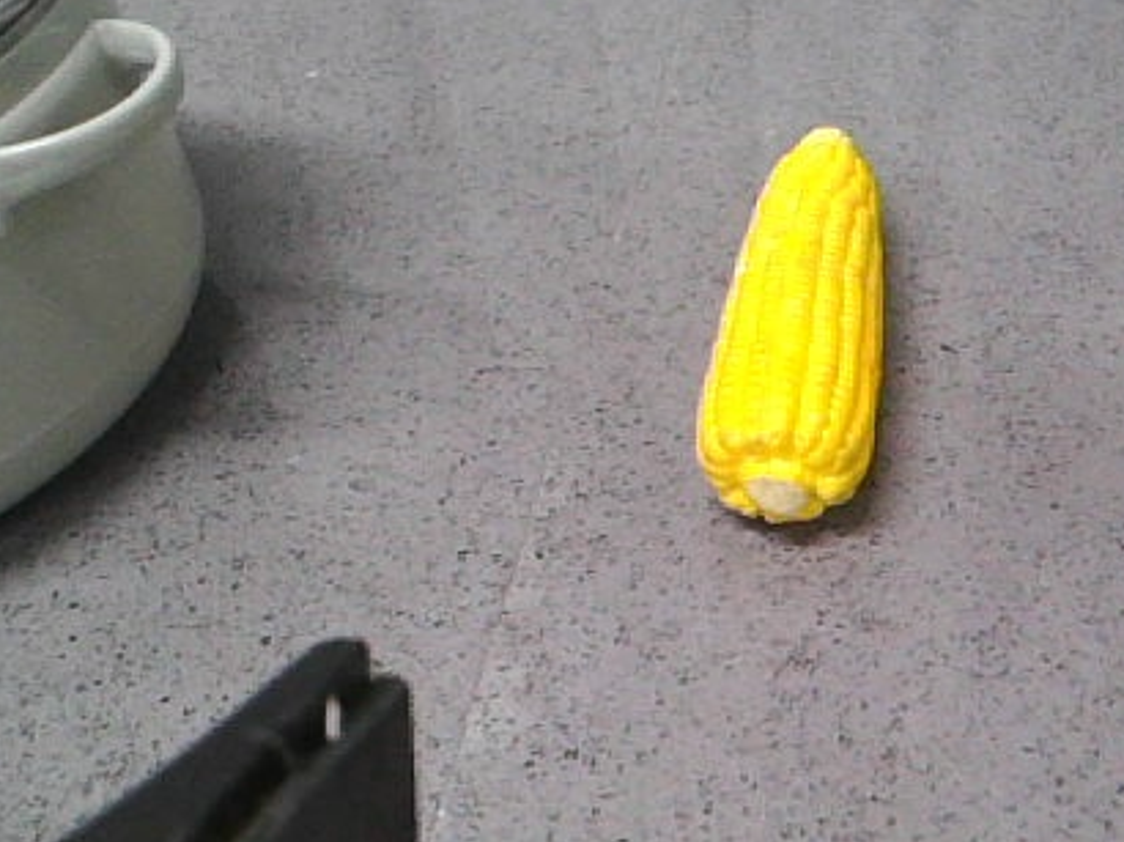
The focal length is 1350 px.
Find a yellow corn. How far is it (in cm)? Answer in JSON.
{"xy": [793, 385], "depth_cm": 37.5}
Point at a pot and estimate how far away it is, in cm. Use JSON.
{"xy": [42, 201], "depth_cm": 35.6}
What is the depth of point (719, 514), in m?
0.40
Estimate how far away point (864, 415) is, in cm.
38.3
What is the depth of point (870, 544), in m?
0.39
